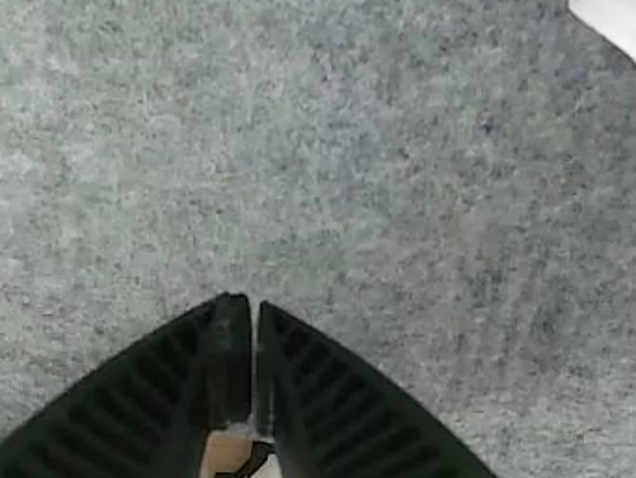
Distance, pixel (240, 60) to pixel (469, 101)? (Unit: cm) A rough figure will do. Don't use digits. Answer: Five centimetres
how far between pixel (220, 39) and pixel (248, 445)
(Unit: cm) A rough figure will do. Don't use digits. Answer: Fourteen centimetres
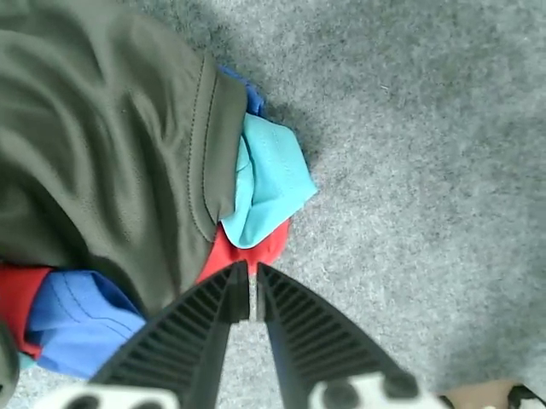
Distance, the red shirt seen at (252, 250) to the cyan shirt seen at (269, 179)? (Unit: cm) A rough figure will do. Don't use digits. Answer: Five centimetres
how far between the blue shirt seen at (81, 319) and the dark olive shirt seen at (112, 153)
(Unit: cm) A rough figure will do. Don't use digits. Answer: Seven centimetres
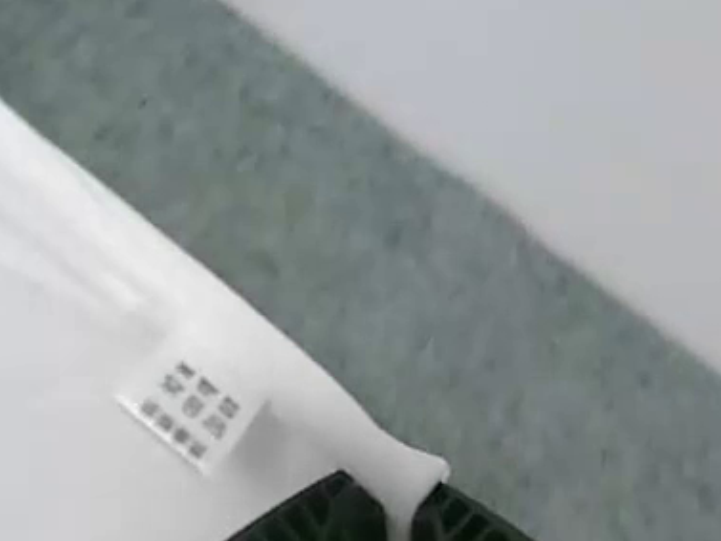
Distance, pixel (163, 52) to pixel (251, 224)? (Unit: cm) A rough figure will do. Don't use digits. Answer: Seven centimetres
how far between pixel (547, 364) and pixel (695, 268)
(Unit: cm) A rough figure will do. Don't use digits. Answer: Eleven centimetres
